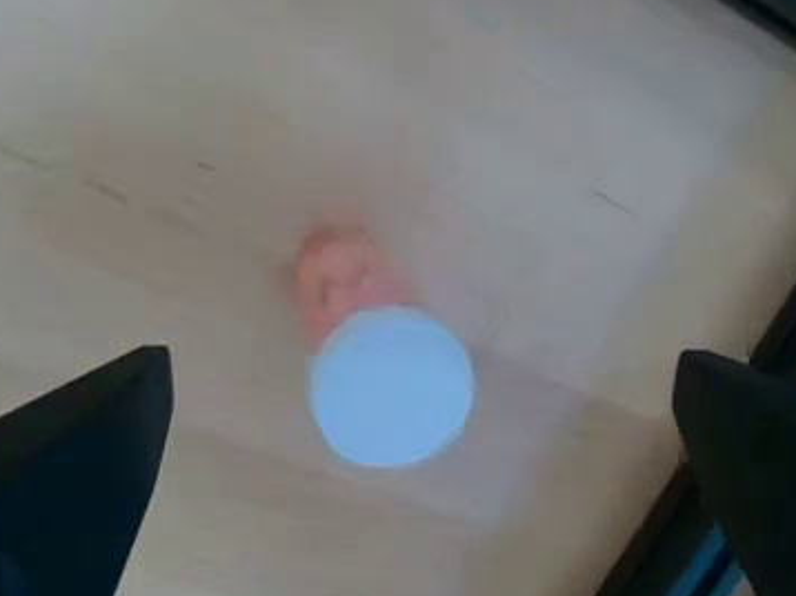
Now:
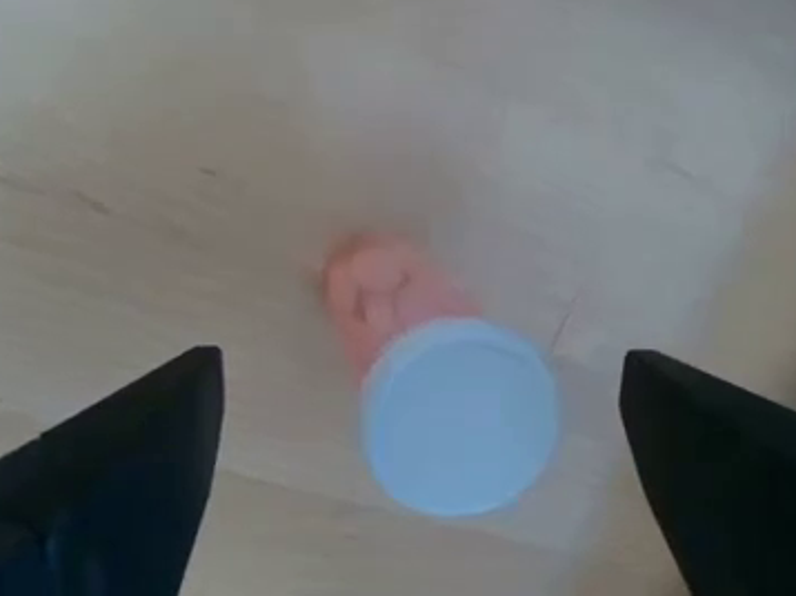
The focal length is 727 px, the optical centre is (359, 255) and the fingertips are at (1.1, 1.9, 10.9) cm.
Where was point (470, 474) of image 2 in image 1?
[394, 433]
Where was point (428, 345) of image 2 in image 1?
[370, 327]
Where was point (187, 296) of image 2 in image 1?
[172, 273]
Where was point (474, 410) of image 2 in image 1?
[402, 382]
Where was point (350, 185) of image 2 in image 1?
[322, 188]
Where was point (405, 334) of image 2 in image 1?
[354, 318]
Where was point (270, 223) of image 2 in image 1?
[250, 215]
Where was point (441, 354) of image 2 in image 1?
[379, 335]
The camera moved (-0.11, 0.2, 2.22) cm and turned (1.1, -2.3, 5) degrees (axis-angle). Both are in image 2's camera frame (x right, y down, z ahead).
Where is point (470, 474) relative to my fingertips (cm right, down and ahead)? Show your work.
In image 1: (394, 433)
Lens distortion: small
With the camera's turn undone = (394, 433) rotated by (-1.1, 2.3, -5) degrees = (440, 443)
Shift in y = 443 - 474 = -31 px
Pixels from centre = 443 - 255 = 188 px
Depth = (focal length * move down - pixels from centre * move ahead) / shift = (727 * 0.2 - 188 * 2.22) / (-31) = (145.4 - 417.36) / (-31) = -271.96 / (-31) = 8.8 cm
Right of the camera = (x - centre x) * depth / focal length = (470 - 359) * 8.8 / 727 = 1.3 cm
Down from the camera = (y - centre y) * depth / focal length = (474 - 255) * 8.8 / 727 = 2.7 cm
From the fingertips = (right, down, depth) - fingertips = (1.3, 2.7, 8.8) - (1.1, 1.9, 10.9) = (0.2, 0.8, -2.1) cm
Would the fingertips close on that exact spot? yes
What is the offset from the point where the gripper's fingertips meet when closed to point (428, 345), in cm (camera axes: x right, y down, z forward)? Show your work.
In image 1: (370, 327)
Lens distortion: small
With the camera's turn undone = (370, 327) rotated by (-1.1, 2.3, -5) degrees = (406, 339)
Shift in x = 406 - 428 = -22 px
Pixels from centre = 406 - 359 = 47 px
Depth = (focal length * move right - pixels from centre * move ahead) / shift = (727 * (-0.11) - 47 * 2.22) / (-22) = (-79.97 - 104.34) / (-22) = -184.31 / (-22) = 8.4 cm
Right of the camera = (x - centre x) * depth / focal length = (428 - 359) * 8.4 / 727 = 0.8 cm
Down from the camera = (y - centre y) * depth / focal length = (345 - 255) * 8.4 / 727 = 1.0 cm
From the fingertips = (right, down, depth) - fingertips = (0.8, 1.0, 8.4) - (1.1, 1.9, 10.9) = (-0.3, -0.9, -2.5) cm
Would the fingertips close on that exact spot? maybe
